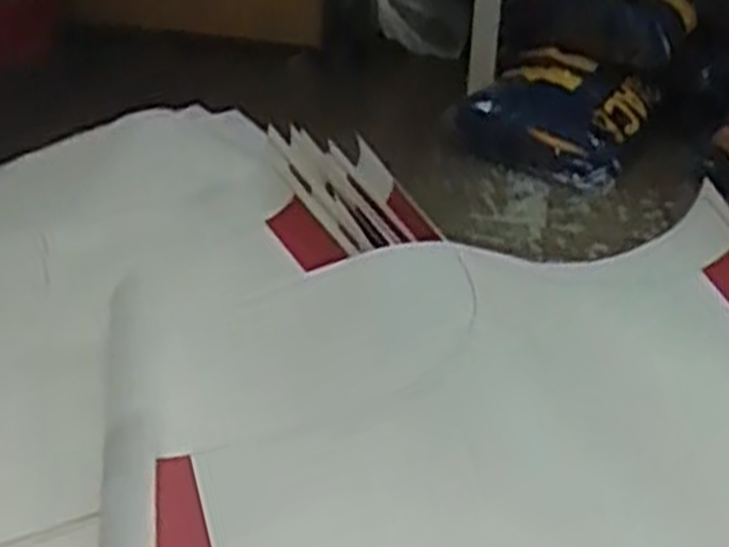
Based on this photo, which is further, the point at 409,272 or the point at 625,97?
the point at 625,97

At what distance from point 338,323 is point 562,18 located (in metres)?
0.639

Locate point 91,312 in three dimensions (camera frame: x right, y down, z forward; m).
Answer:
(-0.216, 0.031, 0.857)

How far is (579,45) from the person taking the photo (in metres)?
1.202

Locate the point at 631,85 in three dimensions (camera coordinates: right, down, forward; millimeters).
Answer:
(293, -206, 1180)

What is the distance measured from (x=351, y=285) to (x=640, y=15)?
503mm

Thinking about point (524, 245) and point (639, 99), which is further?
point (639, 99)

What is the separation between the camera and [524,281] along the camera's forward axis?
2.834 feet

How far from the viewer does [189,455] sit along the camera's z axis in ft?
2.519

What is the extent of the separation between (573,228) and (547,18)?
35.0 cm

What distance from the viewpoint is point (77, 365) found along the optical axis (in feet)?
2.786

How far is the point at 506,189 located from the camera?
113.4 centimetres

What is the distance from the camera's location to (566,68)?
1.204m

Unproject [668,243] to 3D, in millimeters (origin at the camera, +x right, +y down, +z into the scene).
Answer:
(264, -26, 921)

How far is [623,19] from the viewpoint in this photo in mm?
1153

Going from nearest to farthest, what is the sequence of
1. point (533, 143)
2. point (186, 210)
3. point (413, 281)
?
point (413, 281)
point (186, 210)
point (533, 143)

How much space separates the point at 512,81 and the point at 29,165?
0.529 metres

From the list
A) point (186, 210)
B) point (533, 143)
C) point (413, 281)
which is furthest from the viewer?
point (533, 143)

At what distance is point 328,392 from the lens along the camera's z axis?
0.819 m

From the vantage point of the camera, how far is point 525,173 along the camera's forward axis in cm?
114.4

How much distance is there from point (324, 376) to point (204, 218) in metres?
0.248

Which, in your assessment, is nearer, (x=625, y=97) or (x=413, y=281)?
(x=413, y=281)

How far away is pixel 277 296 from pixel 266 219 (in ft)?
0.466
